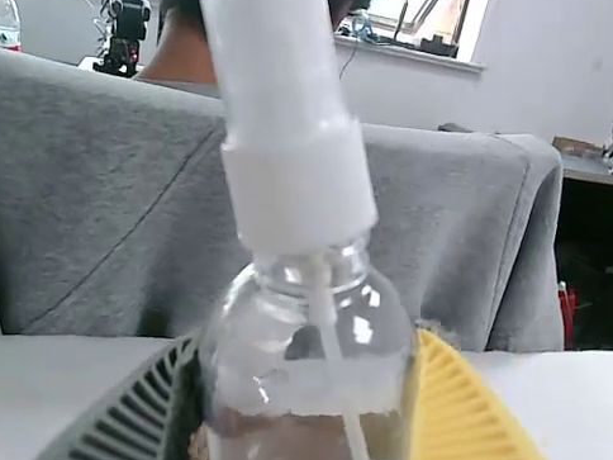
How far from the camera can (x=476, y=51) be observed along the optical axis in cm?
269.5

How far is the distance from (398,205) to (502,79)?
2519 mm

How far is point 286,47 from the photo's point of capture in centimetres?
8.9

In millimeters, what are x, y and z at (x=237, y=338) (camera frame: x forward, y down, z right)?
(103, 20, -12)

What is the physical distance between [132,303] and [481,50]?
2604mm

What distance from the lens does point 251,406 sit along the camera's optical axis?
0.331ft

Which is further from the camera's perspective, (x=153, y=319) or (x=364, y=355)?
(x=153, y=319)

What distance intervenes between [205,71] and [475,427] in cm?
48.0

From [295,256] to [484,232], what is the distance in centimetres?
43.1

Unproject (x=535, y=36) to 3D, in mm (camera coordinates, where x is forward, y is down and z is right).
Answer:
(2698, -897, 1056)

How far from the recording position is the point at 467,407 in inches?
3.73

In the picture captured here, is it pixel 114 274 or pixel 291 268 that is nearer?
pixel 291 268

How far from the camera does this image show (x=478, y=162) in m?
0.471

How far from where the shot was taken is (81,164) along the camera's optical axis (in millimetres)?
392

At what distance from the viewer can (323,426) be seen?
100mm

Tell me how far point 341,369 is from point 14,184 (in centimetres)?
36.4

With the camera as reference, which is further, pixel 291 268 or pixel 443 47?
pixel 443 47

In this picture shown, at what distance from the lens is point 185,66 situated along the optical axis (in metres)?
0.516

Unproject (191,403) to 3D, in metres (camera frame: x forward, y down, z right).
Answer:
(0.105, 0.032, -0.021)

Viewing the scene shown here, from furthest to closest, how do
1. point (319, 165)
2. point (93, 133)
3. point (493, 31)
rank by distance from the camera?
point (493, 31) > point (93, 133) > point (319, 165)

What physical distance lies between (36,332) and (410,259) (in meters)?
0.306

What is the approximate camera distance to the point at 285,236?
9.5 centimetres

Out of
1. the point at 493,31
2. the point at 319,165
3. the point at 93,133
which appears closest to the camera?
the point at 319,165
